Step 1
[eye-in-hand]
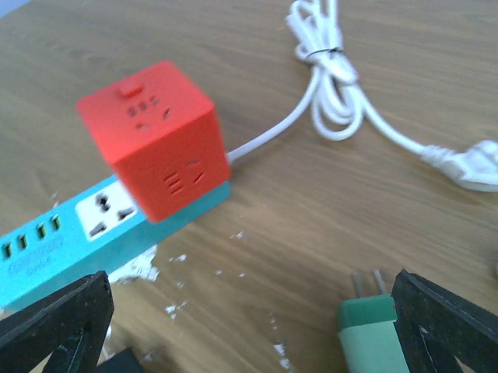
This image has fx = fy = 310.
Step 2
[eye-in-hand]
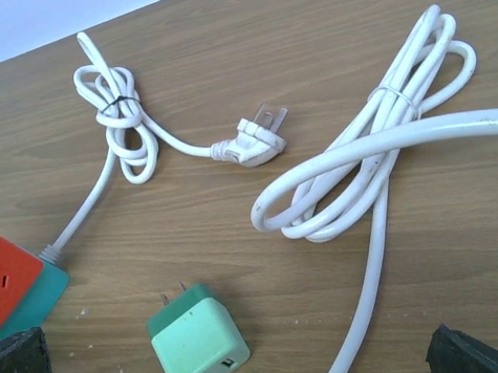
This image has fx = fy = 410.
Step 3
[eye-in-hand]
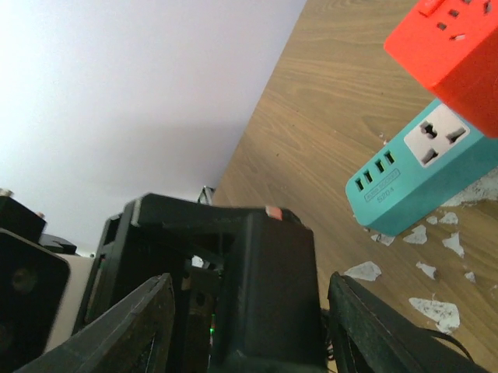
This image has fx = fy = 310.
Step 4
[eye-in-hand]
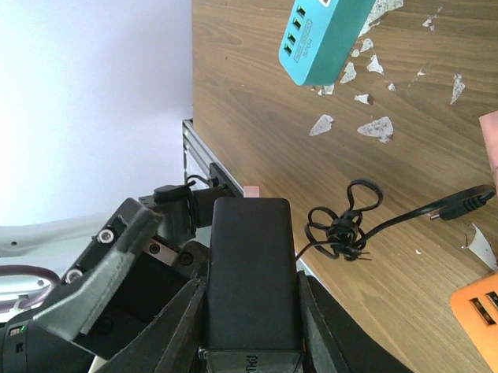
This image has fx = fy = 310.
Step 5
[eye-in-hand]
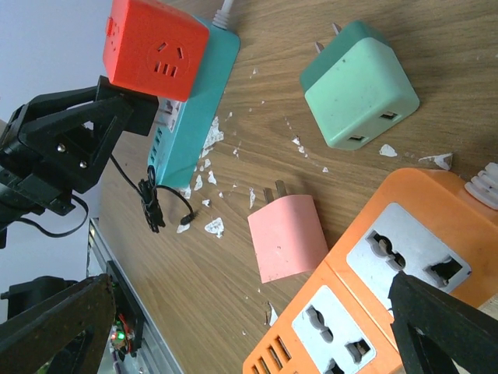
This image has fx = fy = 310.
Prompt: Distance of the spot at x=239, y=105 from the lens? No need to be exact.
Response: 249 millimeters

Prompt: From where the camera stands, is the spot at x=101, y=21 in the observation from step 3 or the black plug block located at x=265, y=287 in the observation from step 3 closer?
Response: The black plug block located at x=265, y=287 in the observation from step 3

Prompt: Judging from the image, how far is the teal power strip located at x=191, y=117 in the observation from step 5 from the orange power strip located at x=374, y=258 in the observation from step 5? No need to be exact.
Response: 203 millimeters

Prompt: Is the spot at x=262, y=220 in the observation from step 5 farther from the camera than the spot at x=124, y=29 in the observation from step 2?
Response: No

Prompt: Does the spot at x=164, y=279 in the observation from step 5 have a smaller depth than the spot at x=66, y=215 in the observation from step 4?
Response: Yes

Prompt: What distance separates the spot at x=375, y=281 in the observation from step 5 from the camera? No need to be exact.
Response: 118 millimeters

